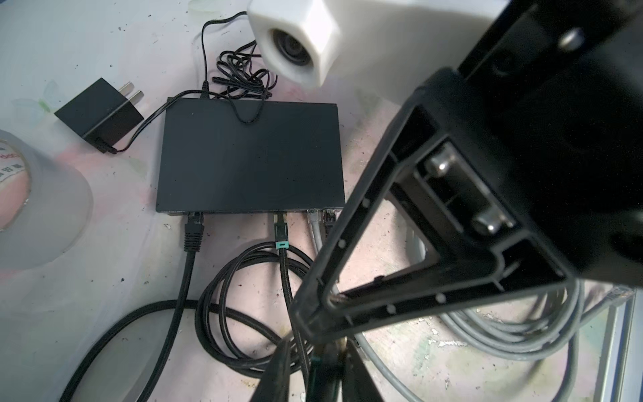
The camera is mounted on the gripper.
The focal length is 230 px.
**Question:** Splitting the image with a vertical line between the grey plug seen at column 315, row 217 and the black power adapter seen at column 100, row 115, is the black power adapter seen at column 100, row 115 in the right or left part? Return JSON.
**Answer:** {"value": "left"}

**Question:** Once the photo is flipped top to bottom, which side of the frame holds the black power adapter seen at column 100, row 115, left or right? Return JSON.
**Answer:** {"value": "left"}

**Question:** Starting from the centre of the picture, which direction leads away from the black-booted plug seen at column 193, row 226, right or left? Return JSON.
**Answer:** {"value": "right"}

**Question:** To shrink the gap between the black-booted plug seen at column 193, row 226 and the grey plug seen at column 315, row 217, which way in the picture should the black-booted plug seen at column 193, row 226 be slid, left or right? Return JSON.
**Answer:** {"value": "right"}

